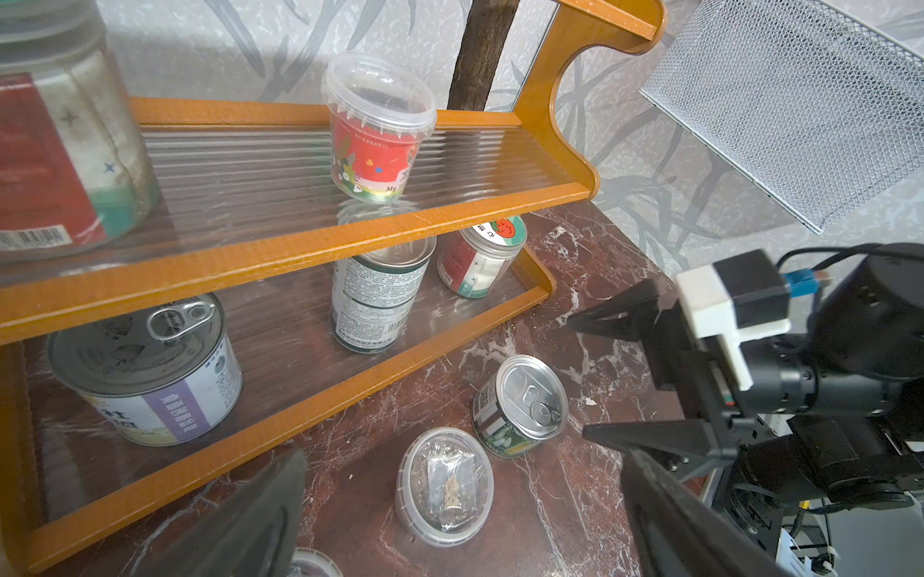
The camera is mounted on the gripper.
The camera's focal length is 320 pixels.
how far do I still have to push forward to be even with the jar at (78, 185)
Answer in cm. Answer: Approximately 7.1 cm.
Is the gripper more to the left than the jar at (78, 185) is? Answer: No.
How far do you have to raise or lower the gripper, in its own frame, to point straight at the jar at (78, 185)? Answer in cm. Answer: 6.4 cm up.
